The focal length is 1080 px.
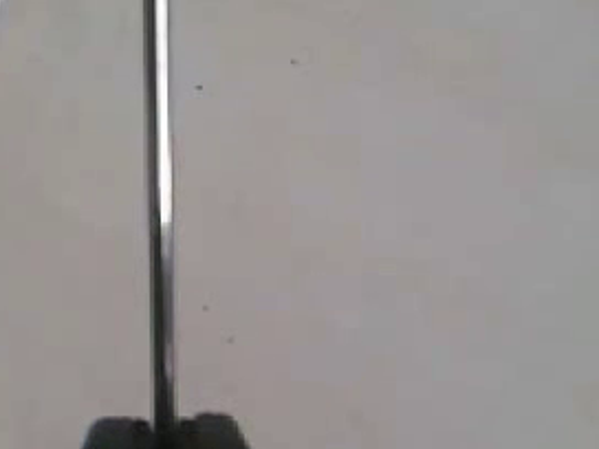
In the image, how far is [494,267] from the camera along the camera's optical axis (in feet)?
0.74

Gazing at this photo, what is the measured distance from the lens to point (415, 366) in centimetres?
22.4

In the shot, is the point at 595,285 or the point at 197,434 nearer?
the point at 197,434

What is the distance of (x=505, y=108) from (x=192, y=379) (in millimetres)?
85

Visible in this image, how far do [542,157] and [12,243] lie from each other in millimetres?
111

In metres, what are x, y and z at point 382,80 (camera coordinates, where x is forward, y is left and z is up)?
(0.230, -0.017, 0.030)

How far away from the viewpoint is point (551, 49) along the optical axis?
23.1 centimetres

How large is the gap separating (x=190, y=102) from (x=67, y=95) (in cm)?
2.7

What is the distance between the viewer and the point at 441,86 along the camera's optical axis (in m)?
0.23

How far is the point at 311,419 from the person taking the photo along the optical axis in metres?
0.22

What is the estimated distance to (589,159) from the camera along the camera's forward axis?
229mm

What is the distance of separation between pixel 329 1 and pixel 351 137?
0.03 metres

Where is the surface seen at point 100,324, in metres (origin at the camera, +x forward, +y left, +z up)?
(0.224, 0.041, -0.021)

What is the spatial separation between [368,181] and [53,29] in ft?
0.24

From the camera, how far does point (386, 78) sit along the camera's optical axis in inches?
9.06

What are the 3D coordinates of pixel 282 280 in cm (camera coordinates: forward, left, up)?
(22.5, 0.3, -1.2)

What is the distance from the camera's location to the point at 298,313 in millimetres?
225

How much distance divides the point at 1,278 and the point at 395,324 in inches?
3.24

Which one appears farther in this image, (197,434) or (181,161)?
(181,161)

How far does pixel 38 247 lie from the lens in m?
0.23
